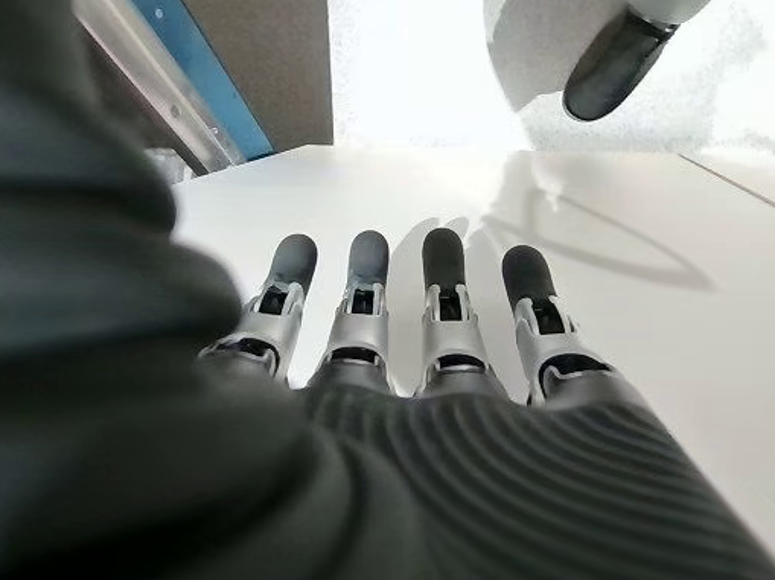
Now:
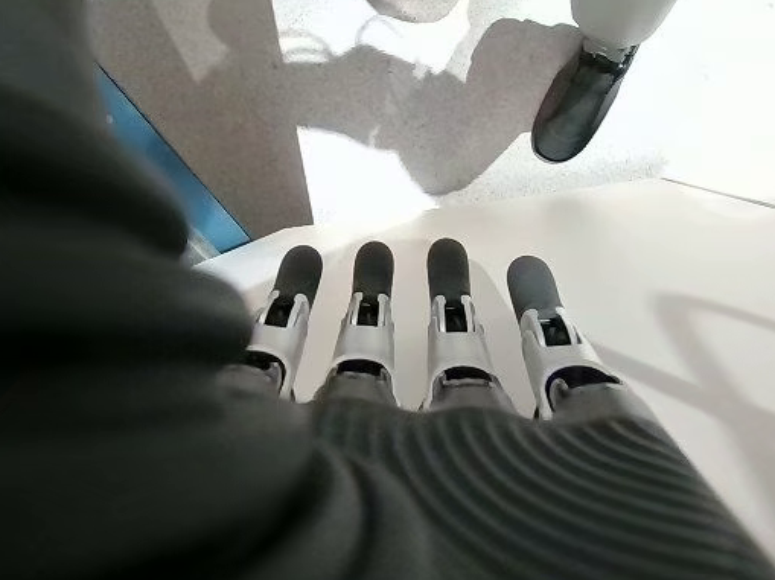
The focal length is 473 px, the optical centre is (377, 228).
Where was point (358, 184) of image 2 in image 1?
[382, 111]
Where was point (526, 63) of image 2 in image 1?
[574, 11]
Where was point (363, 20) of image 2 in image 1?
out of view
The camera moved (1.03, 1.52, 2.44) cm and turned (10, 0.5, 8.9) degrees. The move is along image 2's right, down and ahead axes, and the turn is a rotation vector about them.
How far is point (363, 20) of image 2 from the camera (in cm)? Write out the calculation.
Same point in image 1: out of view, so can't triangulate
Estimated depth ≈ 55.2 cm
